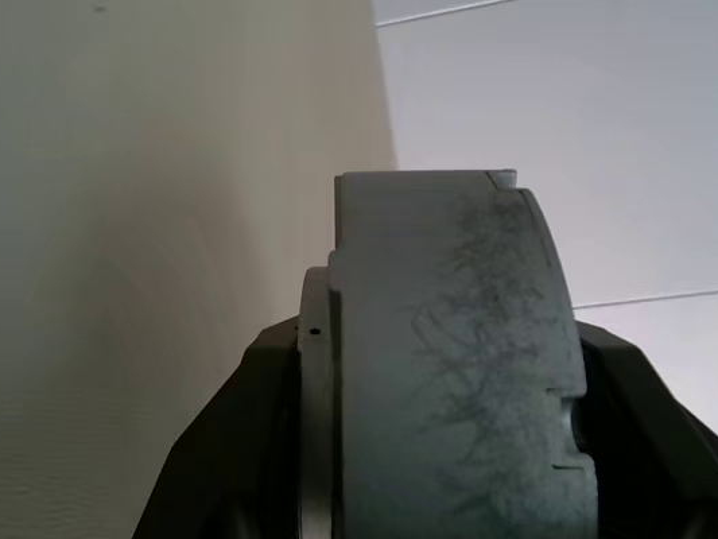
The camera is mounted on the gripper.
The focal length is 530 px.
What is the depth value of the motor housing @ <455, 403>? Reply in plain English.
From where the picture was taken, the motor housing @ <455, 403> is about 6.3cm away.

What's the depth of the lid @ <317, 429> in this frame? Reply in plain English.
The scene depth at the lid @ <317, 429> is 7.1cm.

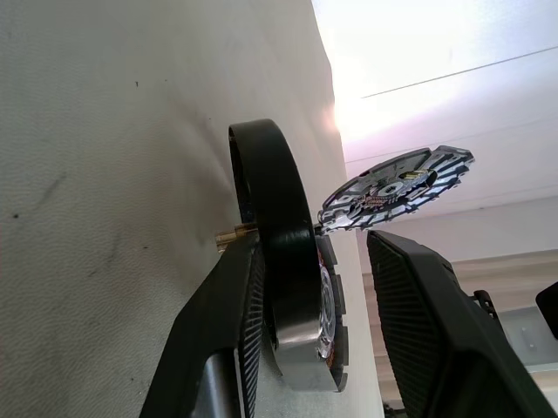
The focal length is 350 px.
What is the depth value of the rotor @ <283, 261>? Reply in plain English.
From where the picture was taken, the rotor @ <283, 261> is about 10.9cm away.

What's the depth of the surface at <106, 294> in this frame? Reply in plain English.
The scene depth at the surface at <106, 294> is 8.4cm.

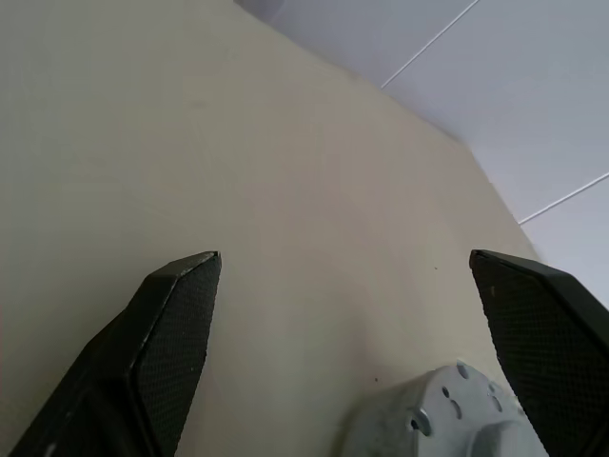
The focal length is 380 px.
What is the depth value of the surface at <571, 327>? Reply in plain English.
From where the picture was taken, the surface at <571, 327> is about 6.4cm away.

What's the depth of the round grey motor housing @ <434, 424> in this frame? Reply in plain English.
The scene depth at the round grey motor housing @ <434, 424> is 11.6cm.

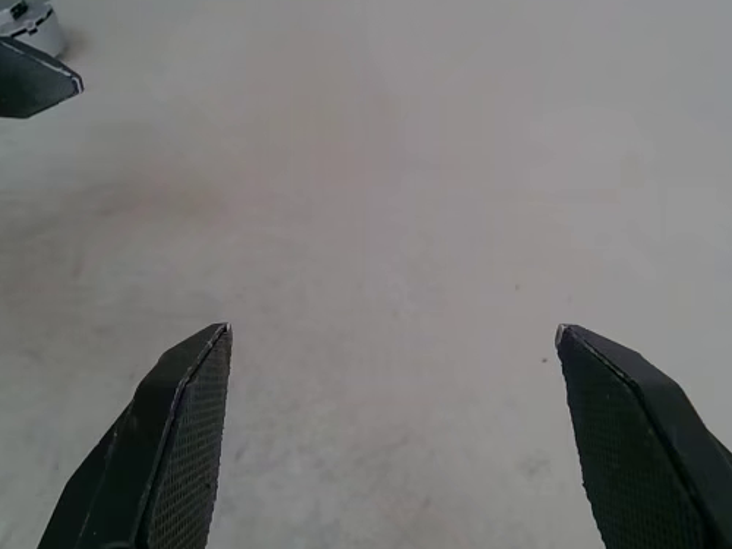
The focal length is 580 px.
What is the depth value of the surface at <587, 409>? Reply in plain English.
From where the picture was taken, the surface at <587, 409> is about 9.5cm away.

What's the depth of the surface at <627, 376> in this frame? Reply in plain English.
The scene depth at the surface at <627, 376> is 8.5cm.

